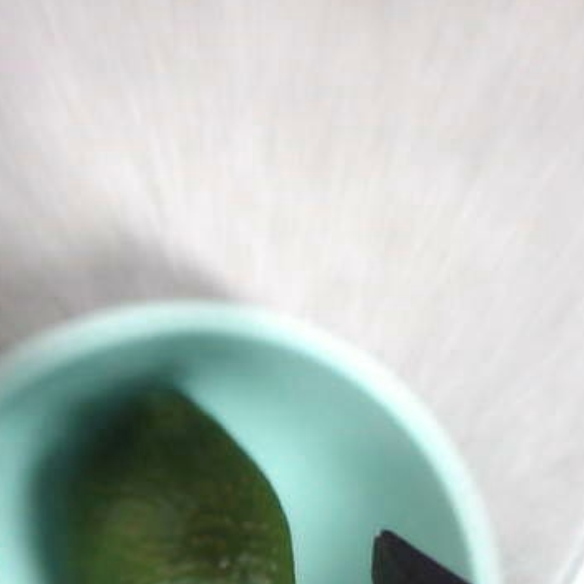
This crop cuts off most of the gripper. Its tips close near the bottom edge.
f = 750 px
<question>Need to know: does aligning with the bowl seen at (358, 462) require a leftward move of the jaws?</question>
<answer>No</answer>
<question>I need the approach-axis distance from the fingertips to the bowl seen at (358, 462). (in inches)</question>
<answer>Roughly 1.6 inches ahead of the tips.</answer>
